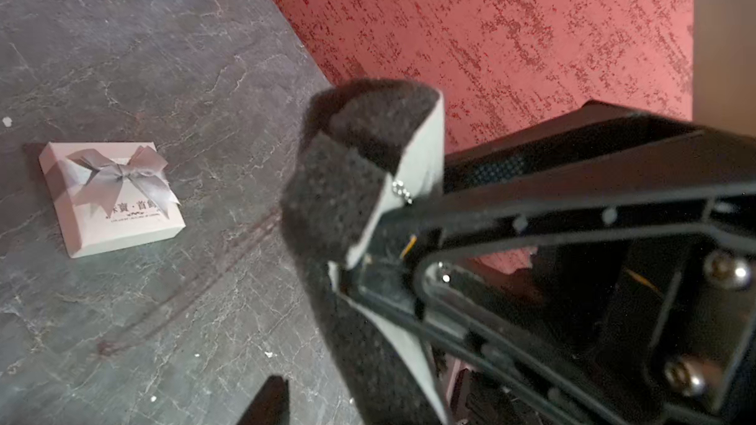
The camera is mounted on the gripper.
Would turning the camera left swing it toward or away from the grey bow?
toward
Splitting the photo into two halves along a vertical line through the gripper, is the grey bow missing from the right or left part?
right
